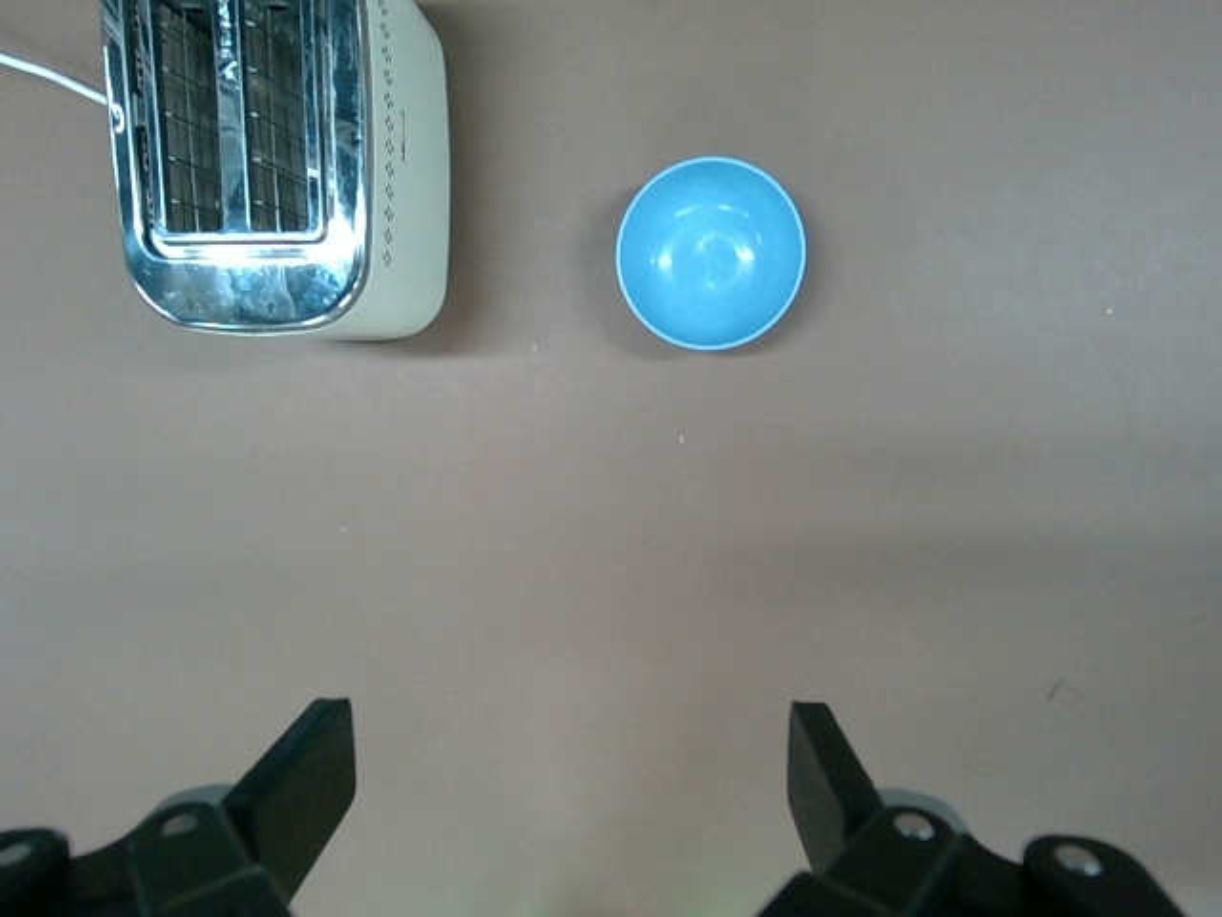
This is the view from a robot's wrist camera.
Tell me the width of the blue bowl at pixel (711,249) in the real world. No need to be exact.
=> about 14 cm
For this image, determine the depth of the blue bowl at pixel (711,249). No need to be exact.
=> about 56 cm
